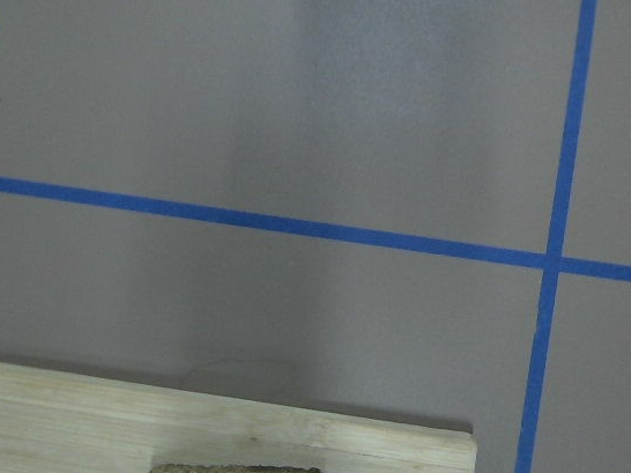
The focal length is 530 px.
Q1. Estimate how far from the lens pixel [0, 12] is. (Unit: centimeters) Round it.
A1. 37

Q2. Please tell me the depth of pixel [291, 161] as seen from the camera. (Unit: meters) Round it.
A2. 0.36

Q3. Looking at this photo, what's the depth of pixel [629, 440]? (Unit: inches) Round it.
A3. 13

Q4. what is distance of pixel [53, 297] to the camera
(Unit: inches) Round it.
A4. 14

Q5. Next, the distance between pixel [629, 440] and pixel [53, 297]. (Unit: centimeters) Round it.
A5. 39

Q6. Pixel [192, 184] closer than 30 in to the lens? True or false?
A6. True

